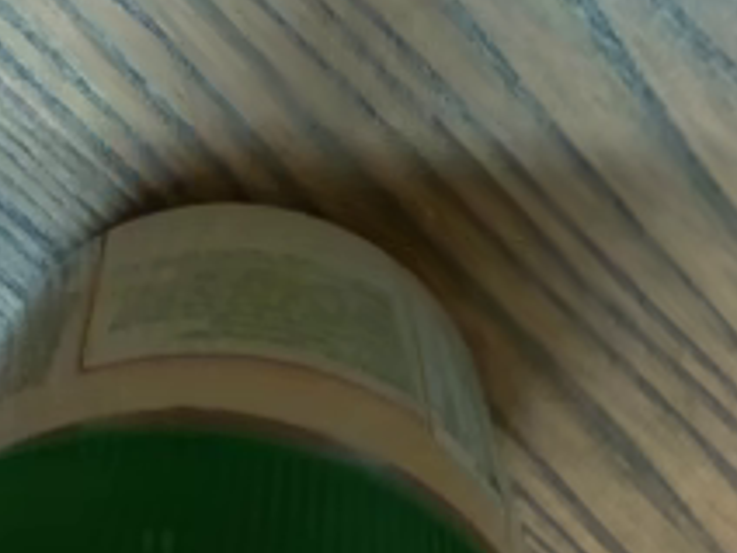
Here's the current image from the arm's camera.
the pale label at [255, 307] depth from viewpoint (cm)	11.4
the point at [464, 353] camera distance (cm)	15.0
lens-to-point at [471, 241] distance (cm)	14.9
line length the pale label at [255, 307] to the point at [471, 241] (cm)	4.3
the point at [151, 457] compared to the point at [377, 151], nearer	point at [151, 457]
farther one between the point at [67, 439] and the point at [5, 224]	point at [5, 224]
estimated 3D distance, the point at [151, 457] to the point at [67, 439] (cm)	0.8
